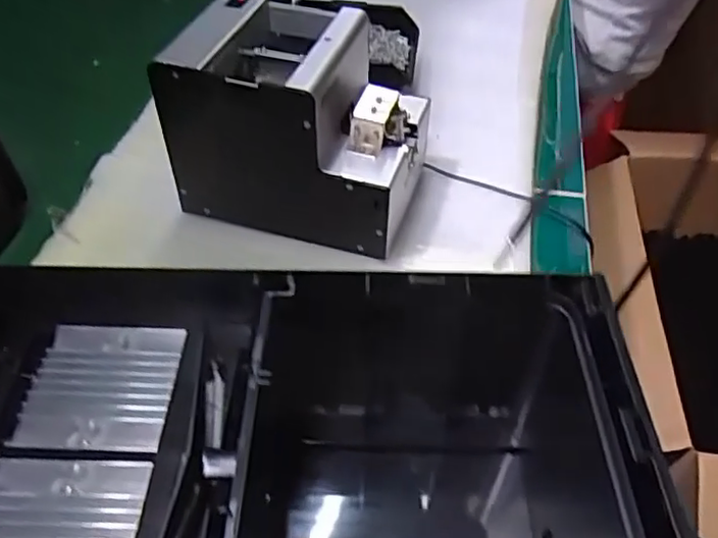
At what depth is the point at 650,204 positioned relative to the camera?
1.21 metres

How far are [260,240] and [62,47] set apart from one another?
3.856 ft

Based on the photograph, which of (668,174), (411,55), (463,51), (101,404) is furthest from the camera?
(668,174)

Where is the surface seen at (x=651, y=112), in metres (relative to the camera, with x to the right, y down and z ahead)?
(0.671, -0.359, 1.492)

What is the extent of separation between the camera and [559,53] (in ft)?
2.39

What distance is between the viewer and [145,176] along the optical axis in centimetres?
58.1

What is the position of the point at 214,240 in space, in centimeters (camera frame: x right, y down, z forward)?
(-12.0, -2.3, 53.9)

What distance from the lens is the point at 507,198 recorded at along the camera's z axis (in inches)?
22.02

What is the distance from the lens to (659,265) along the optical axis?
4.199 ft

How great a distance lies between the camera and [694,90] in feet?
4.78

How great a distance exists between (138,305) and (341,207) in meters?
0.20

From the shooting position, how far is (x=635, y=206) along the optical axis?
1213 mm

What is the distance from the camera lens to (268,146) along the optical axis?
47.1 centimetres

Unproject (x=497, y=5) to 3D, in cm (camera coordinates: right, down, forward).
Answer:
(17.3, -33.1, 82.0)

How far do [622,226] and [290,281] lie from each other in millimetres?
1057

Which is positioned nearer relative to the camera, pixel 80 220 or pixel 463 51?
pixel 80 220

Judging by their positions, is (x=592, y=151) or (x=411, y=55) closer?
(x=411, y=55)

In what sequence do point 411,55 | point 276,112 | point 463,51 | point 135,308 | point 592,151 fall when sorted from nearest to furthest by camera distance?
point 135,308 → point 276,112 → point 411,55 → point 463,51 → point 592,151

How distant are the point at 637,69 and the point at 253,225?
0.97 meters

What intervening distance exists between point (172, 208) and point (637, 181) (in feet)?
3.01

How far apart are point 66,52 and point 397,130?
3.998 feet

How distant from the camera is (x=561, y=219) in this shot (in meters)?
0.56

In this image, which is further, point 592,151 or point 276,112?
point 592,151
